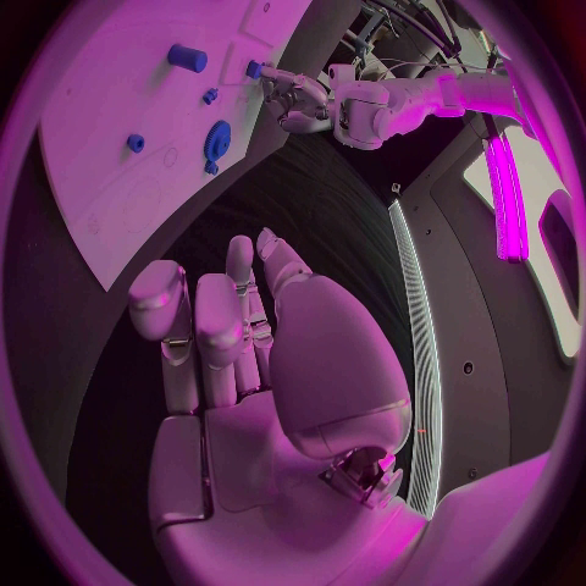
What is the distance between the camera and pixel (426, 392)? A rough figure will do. 35 in
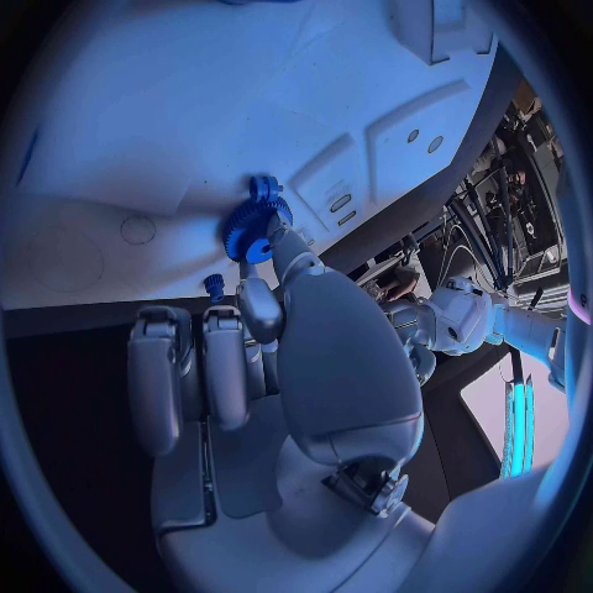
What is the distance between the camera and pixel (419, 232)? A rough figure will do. 39 in
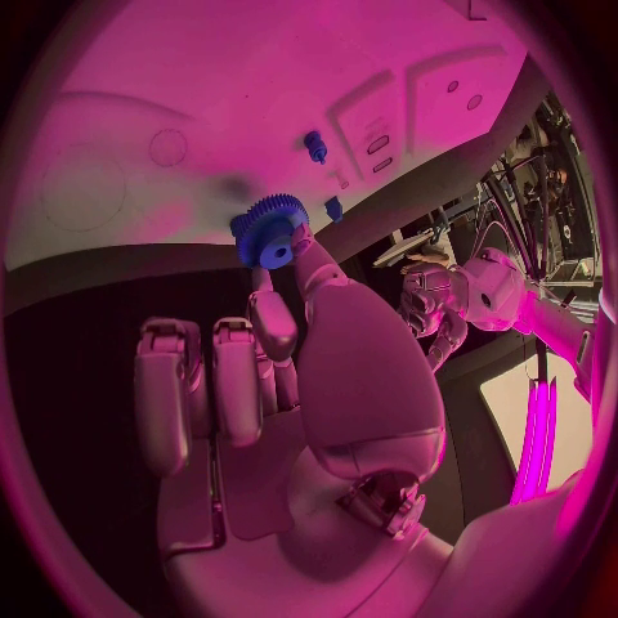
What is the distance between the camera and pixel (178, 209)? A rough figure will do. 4 in
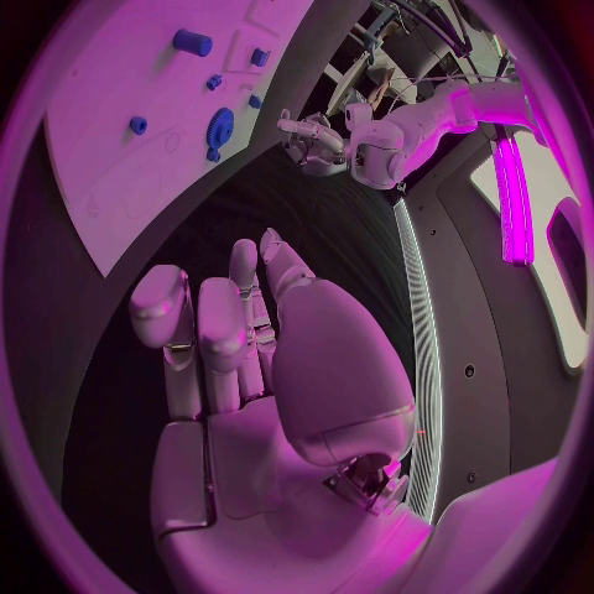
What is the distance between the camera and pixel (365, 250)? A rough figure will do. 50 in
